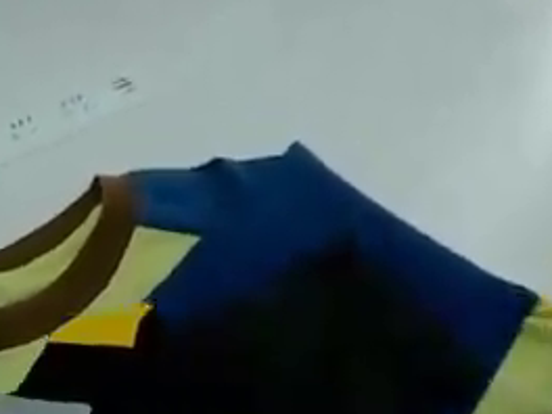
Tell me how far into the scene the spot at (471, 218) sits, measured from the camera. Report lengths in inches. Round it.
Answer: That's 9 inches.
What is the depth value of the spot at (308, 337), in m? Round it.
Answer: Around 0.17 metres.
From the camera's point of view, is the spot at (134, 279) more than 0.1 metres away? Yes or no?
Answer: Yes
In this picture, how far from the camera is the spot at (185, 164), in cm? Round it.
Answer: I'd say 25 centimetres.
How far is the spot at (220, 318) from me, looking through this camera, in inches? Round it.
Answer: 7 inches.
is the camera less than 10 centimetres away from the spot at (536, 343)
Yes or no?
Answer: No
